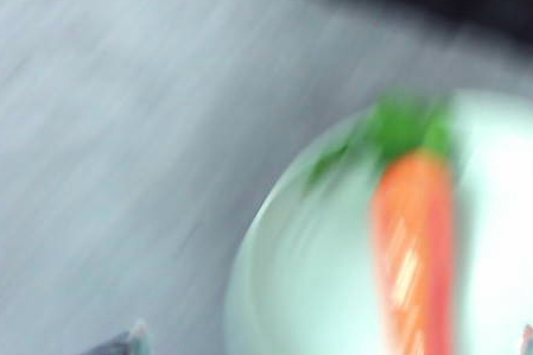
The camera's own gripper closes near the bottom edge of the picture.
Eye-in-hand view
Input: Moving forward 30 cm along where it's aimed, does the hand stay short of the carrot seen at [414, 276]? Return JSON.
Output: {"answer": false}
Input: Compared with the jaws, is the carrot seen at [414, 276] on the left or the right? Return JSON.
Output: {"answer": "right"}
